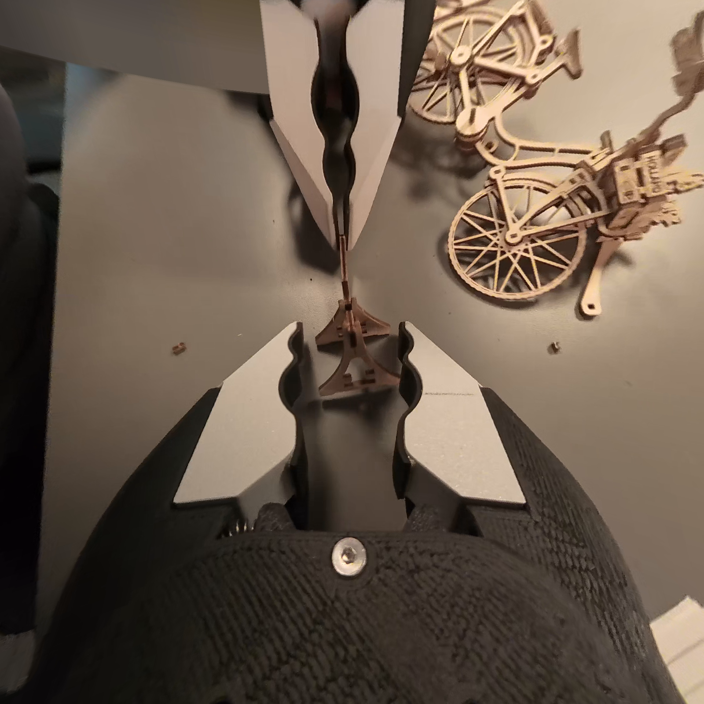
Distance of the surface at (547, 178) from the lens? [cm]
about 15.4 cm
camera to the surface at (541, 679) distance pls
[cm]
about 3.8 cm
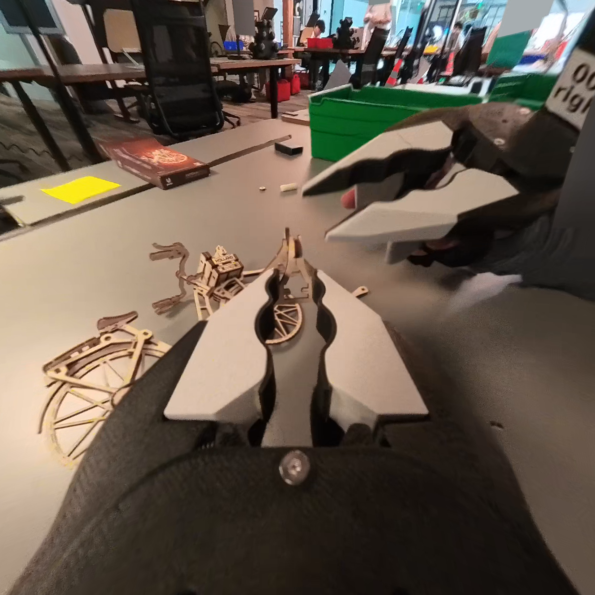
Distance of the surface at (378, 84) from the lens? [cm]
about 376.8 cm
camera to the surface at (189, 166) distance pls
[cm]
about 41.6 cm
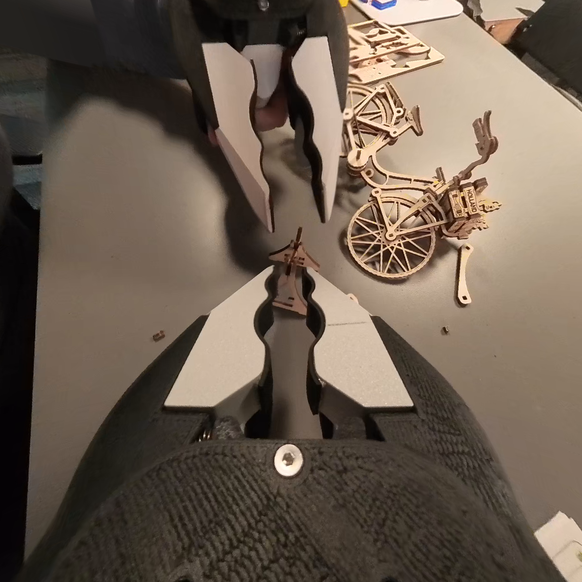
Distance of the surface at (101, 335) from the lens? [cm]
about 15.6 cm
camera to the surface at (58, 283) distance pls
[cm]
about 16.7 cm
